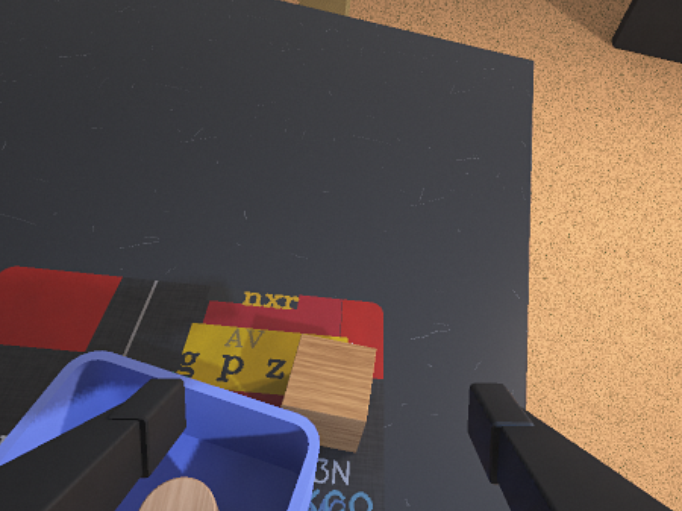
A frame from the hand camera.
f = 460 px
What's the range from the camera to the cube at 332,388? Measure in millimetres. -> 237 millimetres
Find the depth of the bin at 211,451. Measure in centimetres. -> 24.9 centimetres
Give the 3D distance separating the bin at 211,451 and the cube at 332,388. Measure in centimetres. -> 7.7 centimetres
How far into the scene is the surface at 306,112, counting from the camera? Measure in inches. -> 19.6 inches
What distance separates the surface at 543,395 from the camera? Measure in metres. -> 0.966 metres
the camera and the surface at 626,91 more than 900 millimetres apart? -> Yep
